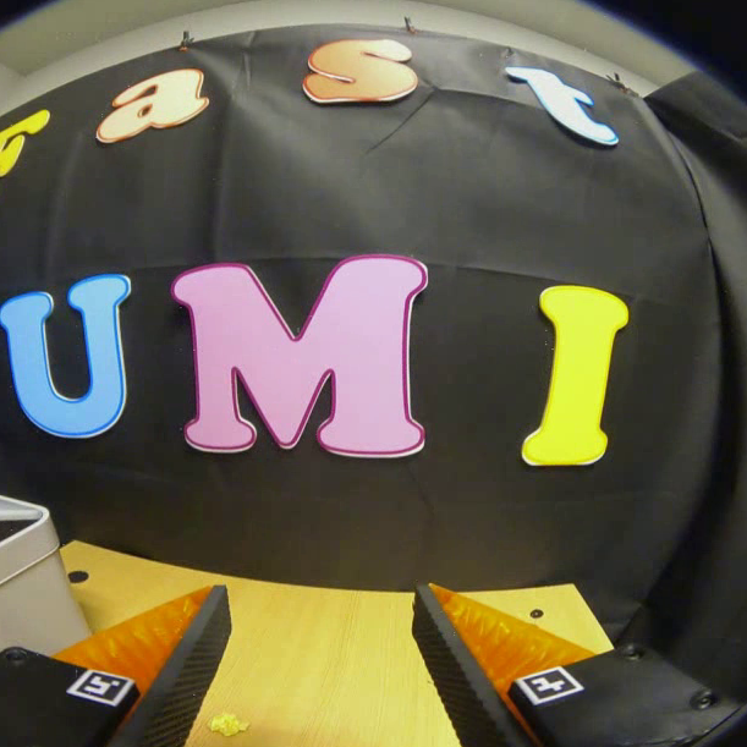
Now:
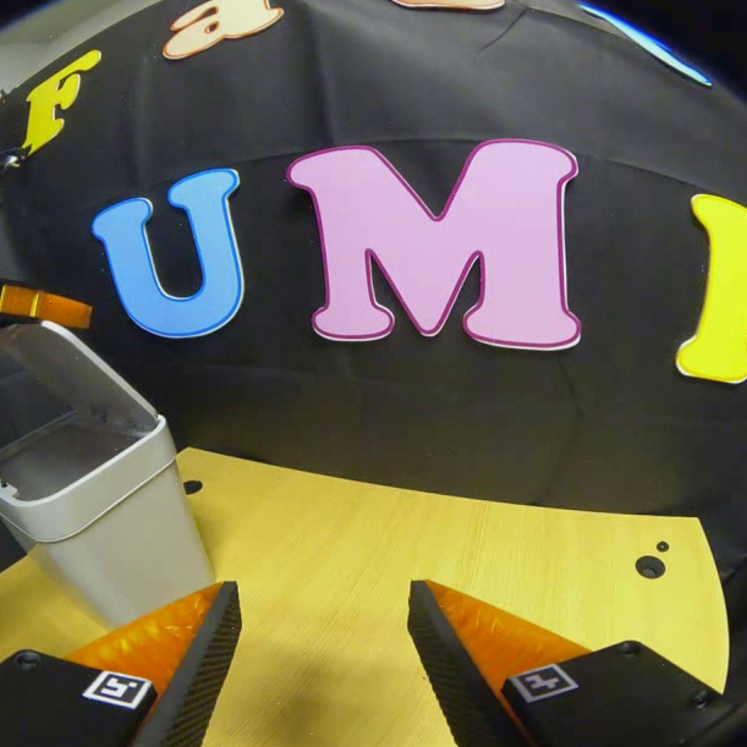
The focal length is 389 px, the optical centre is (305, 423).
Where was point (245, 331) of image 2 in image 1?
[126, 436]
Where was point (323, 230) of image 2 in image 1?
[197, 347]
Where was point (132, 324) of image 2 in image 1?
[26, 418]
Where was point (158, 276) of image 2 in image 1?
[51, 375]
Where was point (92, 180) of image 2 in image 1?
[6, 264]
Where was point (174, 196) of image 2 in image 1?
[73, 296]
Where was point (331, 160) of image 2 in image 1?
[210, 277]
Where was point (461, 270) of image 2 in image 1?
[315, 388]
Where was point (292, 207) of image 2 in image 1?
[174, 319]
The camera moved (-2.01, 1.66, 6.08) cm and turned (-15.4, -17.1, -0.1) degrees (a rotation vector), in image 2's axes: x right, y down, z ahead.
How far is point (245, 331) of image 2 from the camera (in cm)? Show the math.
Same point in image 1: (126, 436)
Lens distortion: too large to triangulate
Estimated depth ≈ 59.8 cm
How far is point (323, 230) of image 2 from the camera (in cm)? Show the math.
Same point in image 1: (197, 347)
Lens distortion: too large to triangulate
Estimated depth ≈ 44.9 cm
